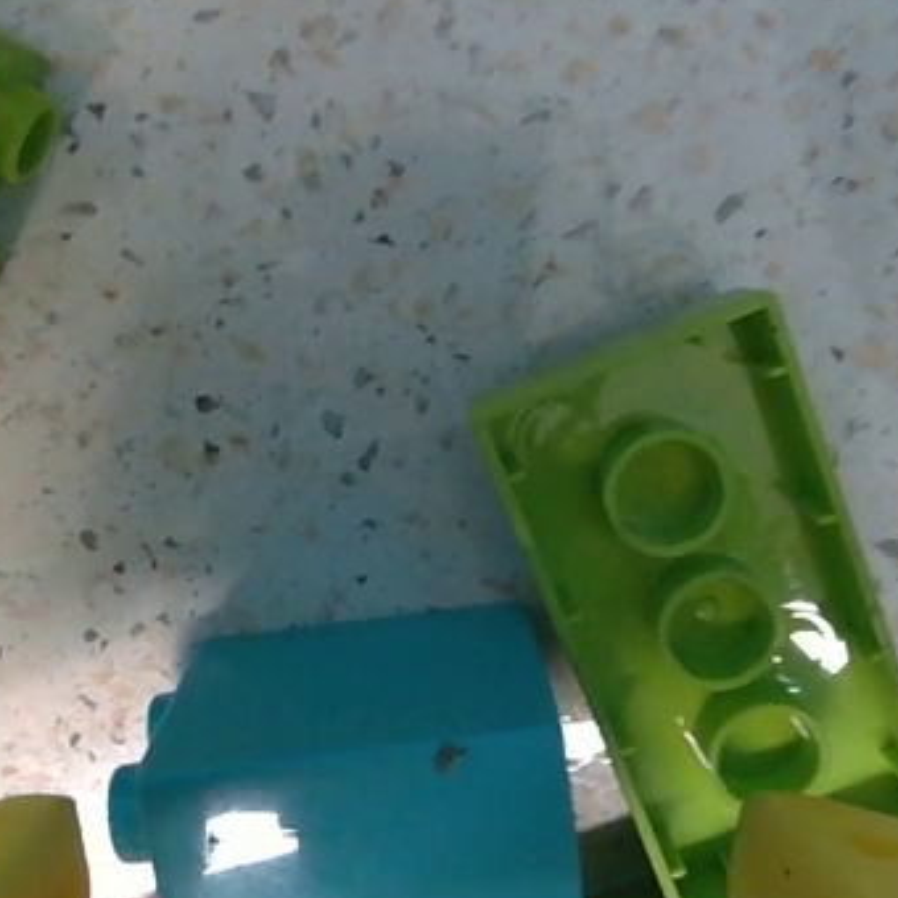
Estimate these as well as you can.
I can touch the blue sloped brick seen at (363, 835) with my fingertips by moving 0.4 cm to the left, 0.3 cm up and 0.1 cm back.
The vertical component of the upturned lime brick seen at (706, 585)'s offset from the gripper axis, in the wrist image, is 1.3 cm up.
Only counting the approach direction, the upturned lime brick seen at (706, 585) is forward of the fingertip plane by 2.3 cm.
